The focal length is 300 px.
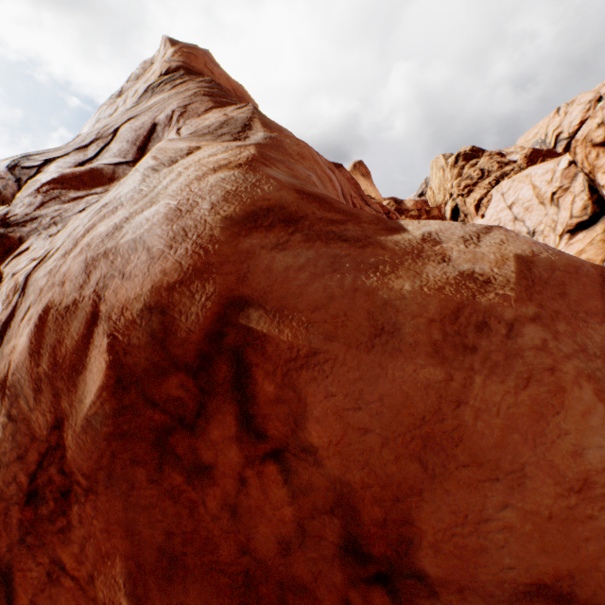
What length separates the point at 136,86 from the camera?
46.2 feet

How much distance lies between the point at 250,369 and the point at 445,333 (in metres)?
1.93

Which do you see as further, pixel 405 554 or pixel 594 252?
pixel 594 252

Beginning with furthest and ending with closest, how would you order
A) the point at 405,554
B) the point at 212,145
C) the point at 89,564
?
the point at 212,145, the point at 89,564, the point at 405,554

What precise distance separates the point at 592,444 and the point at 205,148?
21.4 feet

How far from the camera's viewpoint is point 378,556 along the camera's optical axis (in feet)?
9.63

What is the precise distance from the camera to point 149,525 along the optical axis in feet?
12.2

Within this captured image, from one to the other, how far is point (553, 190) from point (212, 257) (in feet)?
101

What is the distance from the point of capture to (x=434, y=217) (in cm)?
5856

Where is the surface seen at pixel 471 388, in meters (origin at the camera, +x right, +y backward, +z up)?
(1.48, -2.66, -0.76)

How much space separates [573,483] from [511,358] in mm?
1072

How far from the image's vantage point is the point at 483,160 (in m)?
47.4

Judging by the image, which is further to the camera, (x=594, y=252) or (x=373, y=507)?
(x=594, y=252)

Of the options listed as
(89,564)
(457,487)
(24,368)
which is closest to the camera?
(457,487)

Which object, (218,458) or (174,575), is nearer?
(218,458)

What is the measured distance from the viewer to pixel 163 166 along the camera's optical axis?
18.2 ft

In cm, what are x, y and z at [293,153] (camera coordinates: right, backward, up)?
(-19, -629, 310)

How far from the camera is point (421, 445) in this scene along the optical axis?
2.74 meters

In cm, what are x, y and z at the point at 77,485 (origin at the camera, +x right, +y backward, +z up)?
(-315, -423, -256)

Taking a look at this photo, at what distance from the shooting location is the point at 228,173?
429 centimetres

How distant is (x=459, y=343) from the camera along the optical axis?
280cm

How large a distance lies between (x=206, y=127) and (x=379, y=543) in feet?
28.8

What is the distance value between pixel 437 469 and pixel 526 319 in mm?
1630
